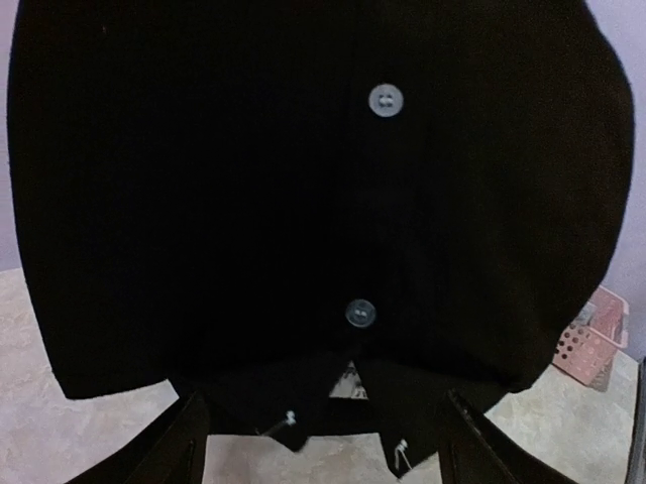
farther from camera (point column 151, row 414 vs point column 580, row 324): Point column 580, row 324
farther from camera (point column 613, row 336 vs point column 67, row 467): Point column 613, row 336
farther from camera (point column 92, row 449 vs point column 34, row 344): Point column 34, row 344
